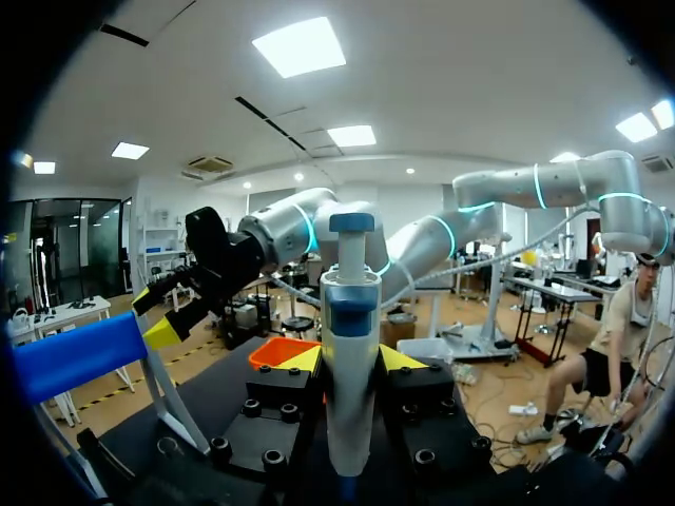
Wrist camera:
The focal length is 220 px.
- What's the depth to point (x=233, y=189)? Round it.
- 5.0 metres
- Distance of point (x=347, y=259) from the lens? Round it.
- 0.1 metres
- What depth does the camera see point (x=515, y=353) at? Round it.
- 1.6 metres
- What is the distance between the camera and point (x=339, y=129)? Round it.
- 2.6 metres
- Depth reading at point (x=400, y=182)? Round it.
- 5.0 metres
